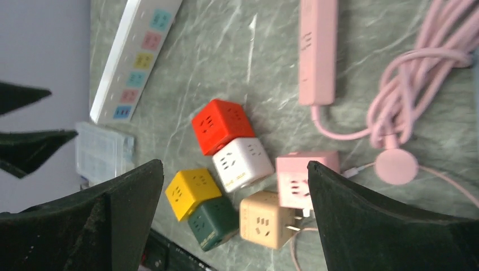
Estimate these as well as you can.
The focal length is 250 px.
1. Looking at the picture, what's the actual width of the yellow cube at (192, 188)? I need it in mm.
Around 78 mm, I'd say.
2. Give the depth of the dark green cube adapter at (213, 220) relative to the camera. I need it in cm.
35.8 cm.
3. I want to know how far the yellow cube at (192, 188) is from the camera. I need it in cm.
Roughly 37.5 cm.
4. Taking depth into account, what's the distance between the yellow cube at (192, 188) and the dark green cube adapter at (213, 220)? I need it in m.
My estimate is 0.058 m.
